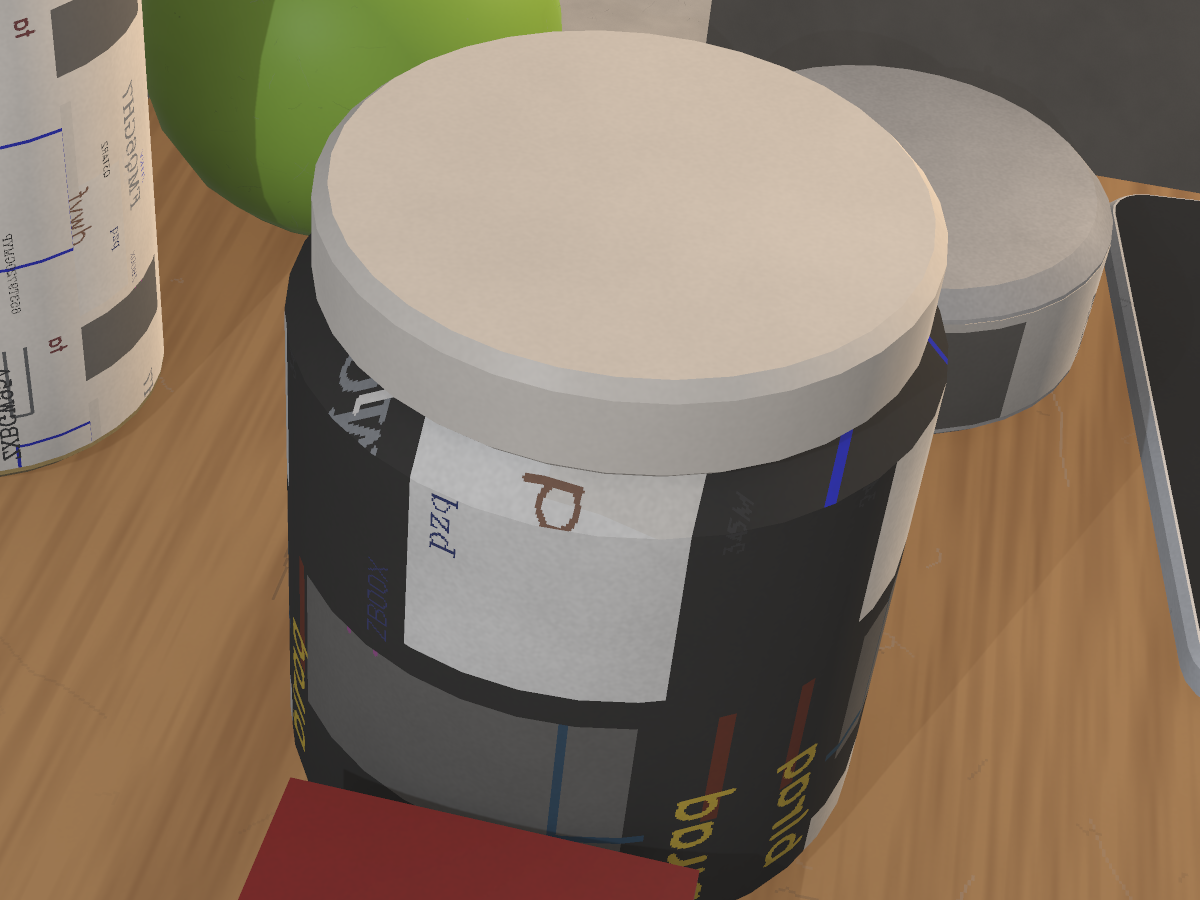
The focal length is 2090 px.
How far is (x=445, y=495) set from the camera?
251mm

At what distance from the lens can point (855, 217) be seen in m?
0.27

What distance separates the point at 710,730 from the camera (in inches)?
10.83

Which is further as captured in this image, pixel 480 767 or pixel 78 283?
pixel 78 283

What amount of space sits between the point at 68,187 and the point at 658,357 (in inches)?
5.28

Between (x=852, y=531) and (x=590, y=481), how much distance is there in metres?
0.04

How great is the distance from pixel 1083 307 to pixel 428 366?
189 millimetres

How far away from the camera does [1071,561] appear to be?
0.38 metres

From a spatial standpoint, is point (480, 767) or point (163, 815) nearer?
point (480, 767)

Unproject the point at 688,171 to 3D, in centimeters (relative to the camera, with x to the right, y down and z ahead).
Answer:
(1.2, -3.6, 27.2)

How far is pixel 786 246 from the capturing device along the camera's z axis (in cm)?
26.2

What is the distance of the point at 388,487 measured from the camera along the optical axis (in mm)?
257

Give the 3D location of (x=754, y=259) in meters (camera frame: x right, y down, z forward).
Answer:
(0.019, -0.024, 0.259)

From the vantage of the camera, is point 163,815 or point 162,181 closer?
point 163,815

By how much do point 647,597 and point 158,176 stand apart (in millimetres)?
225

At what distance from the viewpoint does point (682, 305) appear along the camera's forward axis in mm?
250

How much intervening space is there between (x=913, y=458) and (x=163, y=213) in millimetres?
216

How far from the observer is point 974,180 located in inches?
15.92

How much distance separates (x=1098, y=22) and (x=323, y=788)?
112.4cm

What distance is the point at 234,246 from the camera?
42.6cm

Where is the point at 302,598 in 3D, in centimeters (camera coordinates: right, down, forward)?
(-4.2, 2.1, 29.3)

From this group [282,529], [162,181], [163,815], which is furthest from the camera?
[162,181]

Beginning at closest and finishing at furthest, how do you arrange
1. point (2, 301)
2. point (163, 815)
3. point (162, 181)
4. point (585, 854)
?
point (585, 854)
point (163, 815)
point (2, 301)
point (162, 181)
